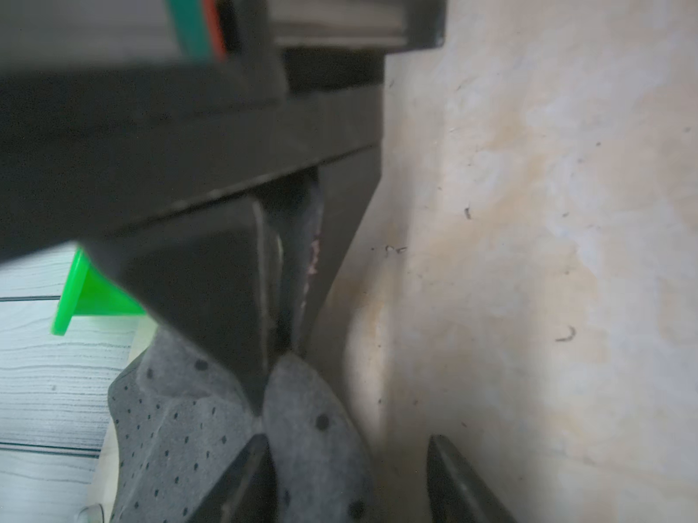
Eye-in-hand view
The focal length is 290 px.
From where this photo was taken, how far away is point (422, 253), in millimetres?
It's about 117 mm away.
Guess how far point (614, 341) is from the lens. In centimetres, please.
It's 7.4 cm away.
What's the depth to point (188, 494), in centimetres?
13.3 cm, roughly.
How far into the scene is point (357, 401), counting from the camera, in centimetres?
I'd estimate 11.6 cm.
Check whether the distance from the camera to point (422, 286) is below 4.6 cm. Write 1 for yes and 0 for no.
0
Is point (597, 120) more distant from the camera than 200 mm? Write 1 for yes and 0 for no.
0
